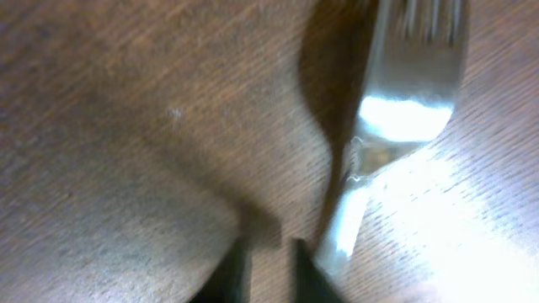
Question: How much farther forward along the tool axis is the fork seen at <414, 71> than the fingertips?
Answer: ~0.9 centimetres.

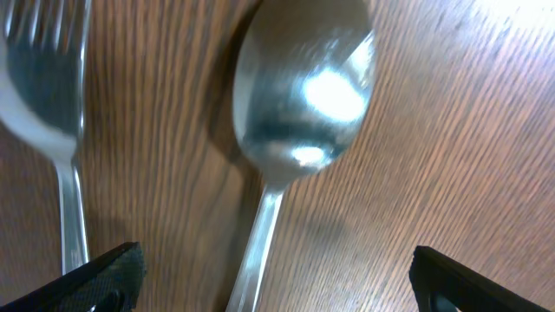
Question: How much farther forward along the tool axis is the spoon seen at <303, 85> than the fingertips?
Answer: ~1.2 centimetres.

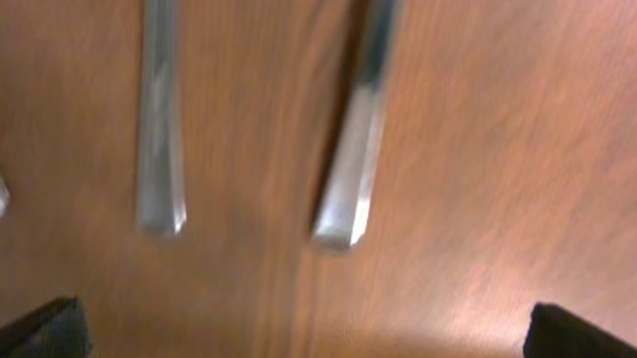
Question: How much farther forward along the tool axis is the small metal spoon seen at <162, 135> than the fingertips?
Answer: ~9.8 centimetres.

